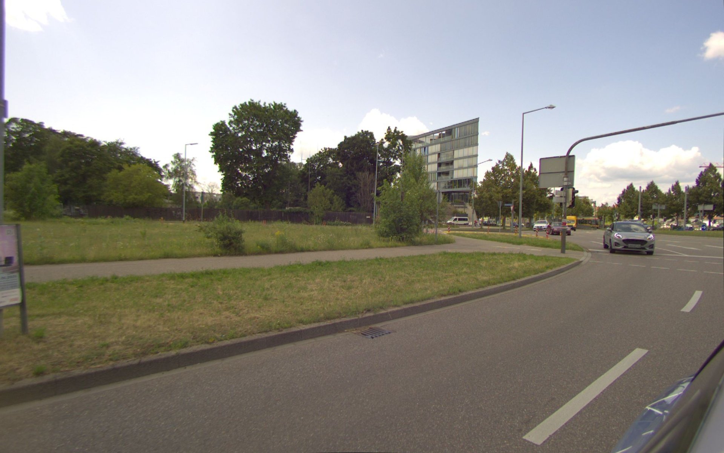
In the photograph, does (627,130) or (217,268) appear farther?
(627,130)

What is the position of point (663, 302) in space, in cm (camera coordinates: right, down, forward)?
(587, 147, 718)

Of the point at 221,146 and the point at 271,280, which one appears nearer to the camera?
the point at 271,280

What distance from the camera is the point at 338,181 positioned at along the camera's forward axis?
6477 cm

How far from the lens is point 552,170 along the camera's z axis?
19133mm

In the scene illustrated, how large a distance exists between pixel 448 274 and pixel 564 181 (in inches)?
479

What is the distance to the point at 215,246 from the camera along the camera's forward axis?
40.5 ft

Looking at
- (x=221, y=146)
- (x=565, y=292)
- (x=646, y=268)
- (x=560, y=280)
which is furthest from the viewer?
(x=221, y=146)

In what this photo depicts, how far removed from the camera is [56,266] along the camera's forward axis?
357 inches

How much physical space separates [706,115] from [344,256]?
1518 cm

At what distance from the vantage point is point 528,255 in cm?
1490

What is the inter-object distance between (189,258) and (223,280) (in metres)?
3.81

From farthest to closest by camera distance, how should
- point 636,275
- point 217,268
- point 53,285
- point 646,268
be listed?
1. point 646,268
2. point 636,275
3. point 217,268
4. point 53,285

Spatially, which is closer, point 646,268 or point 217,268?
point 217,268

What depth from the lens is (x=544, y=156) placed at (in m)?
19.5

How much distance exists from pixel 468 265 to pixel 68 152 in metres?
65.3

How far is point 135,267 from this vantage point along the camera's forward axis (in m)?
9.33

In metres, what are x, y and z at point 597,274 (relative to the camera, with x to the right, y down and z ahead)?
(7.02, 1.46, 10.90)

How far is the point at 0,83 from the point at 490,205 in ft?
205

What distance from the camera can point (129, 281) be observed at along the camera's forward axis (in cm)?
750

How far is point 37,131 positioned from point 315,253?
228 ft

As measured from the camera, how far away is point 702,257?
16.2 metres

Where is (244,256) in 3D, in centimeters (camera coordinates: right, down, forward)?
(-363, 107, 1210)
